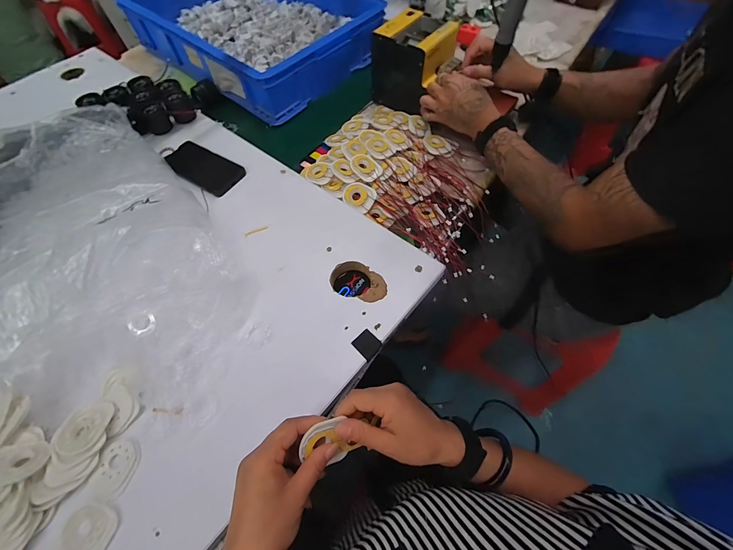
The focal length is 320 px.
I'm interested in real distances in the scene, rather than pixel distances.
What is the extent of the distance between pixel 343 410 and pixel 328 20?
3.161ft

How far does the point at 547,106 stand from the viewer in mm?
655

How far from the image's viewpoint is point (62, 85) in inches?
32.81

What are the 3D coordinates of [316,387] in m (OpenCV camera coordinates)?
(-0.077, 0.173, 0.495)

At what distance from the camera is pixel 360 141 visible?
2.031 ft

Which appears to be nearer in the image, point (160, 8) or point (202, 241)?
point (202, 241)

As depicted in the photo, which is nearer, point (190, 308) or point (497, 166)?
point (190, 308)

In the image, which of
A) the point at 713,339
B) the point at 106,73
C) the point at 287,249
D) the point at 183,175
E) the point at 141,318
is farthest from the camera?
the point at 713,339

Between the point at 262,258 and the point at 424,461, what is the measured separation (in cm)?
35.5

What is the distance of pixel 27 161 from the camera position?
0.556m

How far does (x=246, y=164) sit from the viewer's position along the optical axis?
0.616m

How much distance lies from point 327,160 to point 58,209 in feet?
1.353

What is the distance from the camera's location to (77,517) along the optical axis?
0.351 metres

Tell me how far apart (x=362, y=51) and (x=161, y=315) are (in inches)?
30.75

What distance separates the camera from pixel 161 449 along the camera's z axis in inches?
14.98

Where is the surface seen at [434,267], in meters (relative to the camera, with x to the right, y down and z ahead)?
(0.102, -0.011, 0.481)

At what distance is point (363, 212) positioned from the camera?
55.6 centimetres

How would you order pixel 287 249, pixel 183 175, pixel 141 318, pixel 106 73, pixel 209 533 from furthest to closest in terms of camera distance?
pixel 106 73, pixel 183 175, pixel 287 249, pixel 141 318, pixel 209 533

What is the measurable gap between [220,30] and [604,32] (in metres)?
1.633

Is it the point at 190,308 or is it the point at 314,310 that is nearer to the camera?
the point at 190,308

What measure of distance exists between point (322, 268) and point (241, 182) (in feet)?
0.770

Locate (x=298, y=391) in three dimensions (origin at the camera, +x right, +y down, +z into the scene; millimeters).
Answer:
(-101, 174, 477)

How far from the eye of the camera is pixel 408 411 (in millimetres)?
327
